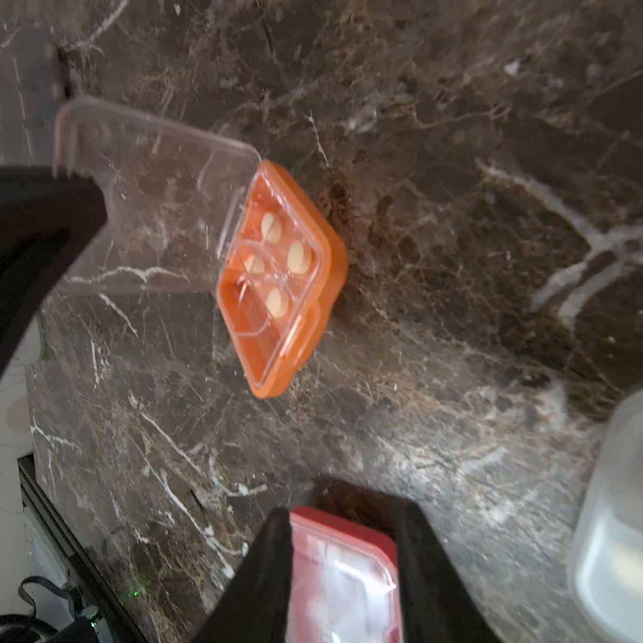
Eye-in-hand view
[request] Are the gripper and the red pillbox @ (343,578) aligned to within 4.2 cm? Yes or no?
[reply] No.
[request] how much further forward from the jaw tips to the red pillbox @ (343,578)
[reply] Roughly 3.2 cm.
